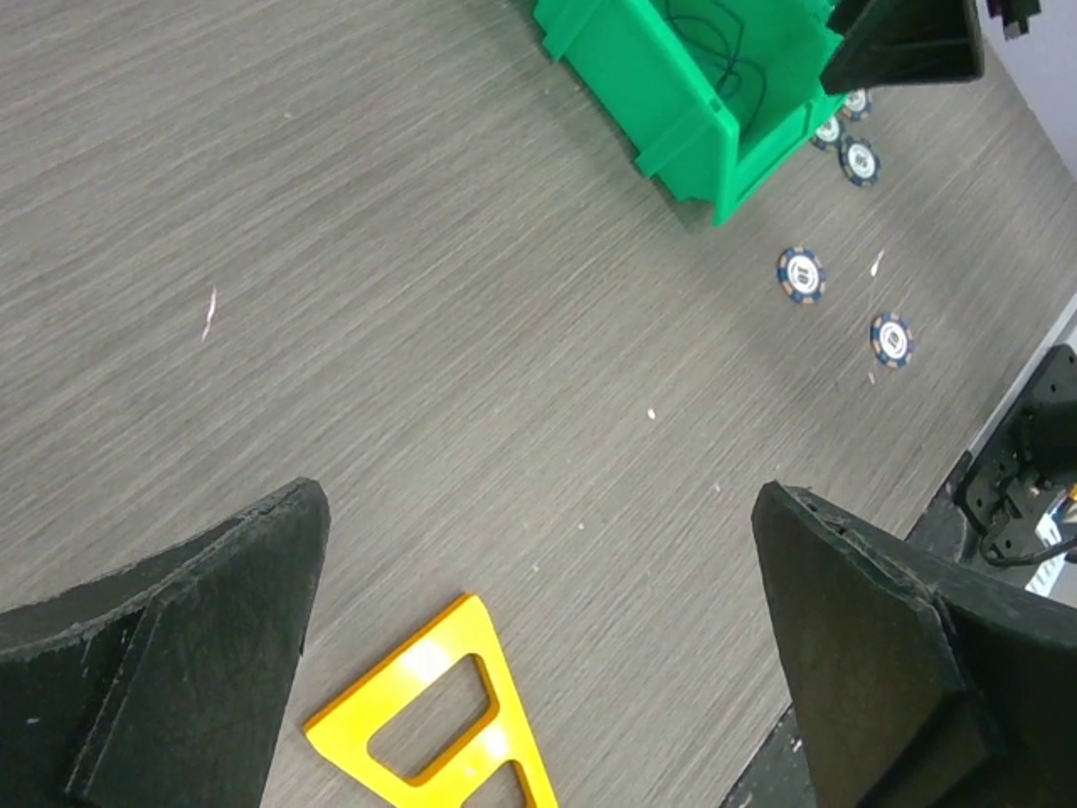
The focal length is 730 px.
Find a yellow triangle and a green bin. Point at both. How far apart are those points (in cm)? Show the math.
Yellow triangle: pixel (493, 744), depth: about 34.7 cm
Green bin: pixel (687, 101), depth: about 40.2 cm
Offset in the image plane: about 34.6 cm
Depth offset = 40.2 - 34.7 = 5.5 cm
Straight-line distance = sqrt(offset in the image plane^2 + depth offset^2) = sqrt(34.6^2 + 5.5^2) = 35.0 cm
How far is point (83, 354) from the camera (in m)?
0.315
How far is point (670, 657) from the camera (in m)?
0.410
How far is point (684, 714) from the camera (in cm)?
40.8
